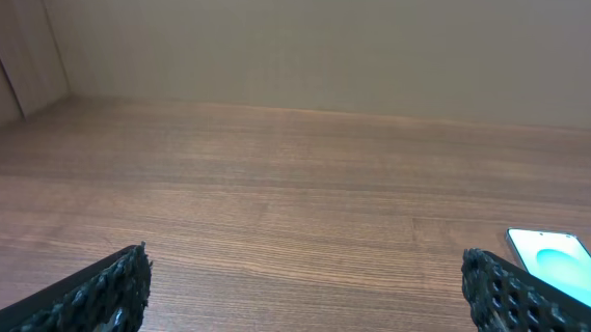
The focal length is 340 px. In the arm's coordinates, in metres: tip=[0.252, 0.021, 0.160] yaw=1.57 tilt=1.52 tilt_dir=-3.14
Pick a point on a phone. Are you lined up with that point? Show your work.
Phone: pixel (554, 255)
Spot straight below the gripper: below the picture
Error right in the picture ≈ 0.238 m
Error up in the picture ≈ 0.165 m
Picture right, in the arm's axes = (cos(yaw), sin(yaw)) = (cos(1.57), sin(1.57)) = (0.001, 1.000)
Picture up, in the arm's axes = (-sin(yaw), cos(yaw)) = (-1.000, 0.001)
Move = error right × picture right + error up × picture up = 0.238 × (0.001, 1.000) + 0.165 × (-1.000, 0.001) = (-0.165, 0.238) m
Target = tip + move = (0.252, 0.021) + (-0.165, 0.238) = (0.087, 0.259) m
Distance to move = √((-0.165)² + 0.238²) = 0.290 m
Lined up (within 0.02 m)? 0.290 ≥ 0.02, so no
